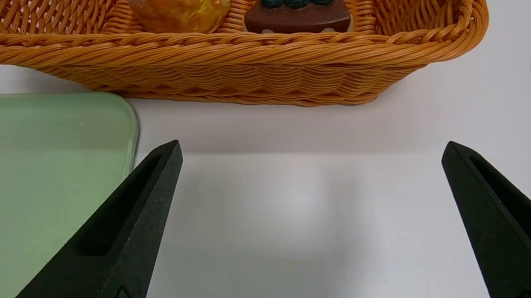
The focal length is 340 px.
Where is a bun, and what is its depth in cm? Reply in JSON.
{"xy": [179, 4], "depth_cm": 23.6}
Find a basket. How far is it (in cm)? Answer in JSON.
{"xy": [50, 24], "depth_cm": 24.0}
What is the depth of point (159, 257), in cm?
21.2
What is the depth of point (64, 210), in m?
0.225
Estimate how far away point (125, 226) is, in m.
0.083
